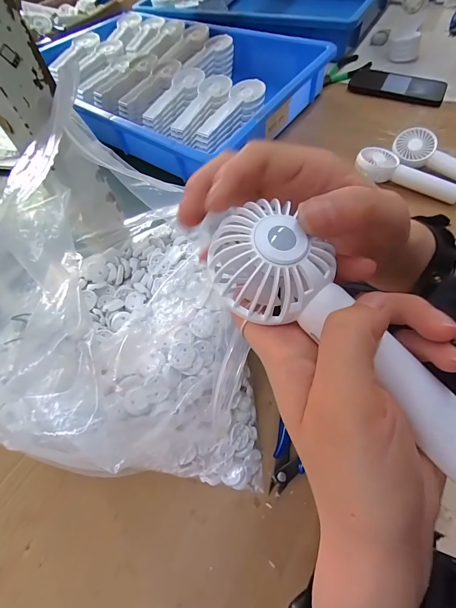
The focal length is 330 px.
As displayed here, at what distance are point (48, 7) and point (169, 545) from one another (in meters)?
1.181

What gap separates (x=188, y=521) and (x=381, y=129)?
0.619 m

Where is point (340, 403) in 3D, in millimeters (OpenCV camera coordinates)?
(36, 32, 108)

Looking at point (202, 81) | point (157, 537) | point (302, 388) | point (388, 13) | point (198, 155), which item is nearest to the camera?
point (302, 388)

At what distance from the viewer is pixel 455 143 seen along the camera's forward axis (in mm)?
521

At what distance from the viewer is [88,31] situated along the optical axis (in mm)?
671

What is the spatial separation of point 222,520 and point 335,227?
0.275 meters

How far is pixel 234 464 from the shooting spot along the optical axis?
0.300 metres

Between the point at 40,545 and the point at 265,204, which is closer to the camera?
the point at 265,204

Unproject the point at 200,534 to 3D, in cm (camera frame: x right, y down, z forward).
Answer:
(-2.3, 19.5, 29.2)

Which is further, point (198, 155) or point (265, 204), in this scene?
point (198, 155)

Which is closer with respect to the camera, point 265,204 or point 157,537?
point 265,204

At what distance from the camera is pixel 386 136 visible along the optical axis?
54.1cm

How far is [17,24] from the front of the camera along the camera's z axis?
199 millimetres

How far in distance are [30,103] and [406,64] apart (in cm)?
75.2

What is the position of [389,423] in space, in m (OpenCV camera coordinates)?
(0.051, 0.038, 0.107)

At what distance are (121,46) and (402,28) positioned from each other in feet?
2.146

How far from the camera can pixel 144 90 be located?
55.2 cm

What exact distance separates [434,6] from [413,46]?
0.344 meters

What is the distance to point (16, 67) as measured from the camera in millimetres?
210

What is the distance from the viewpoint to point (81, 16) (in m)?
0.766

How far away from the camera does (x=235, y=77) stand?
0.676 metres

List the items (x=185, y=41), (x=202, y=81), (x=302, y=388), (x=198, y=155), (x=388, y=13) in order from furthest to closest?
(x=388, y=13) > (x=185, y=41) > (x=202, y=81) > (x=198, y=155) > (x=302, y=388)
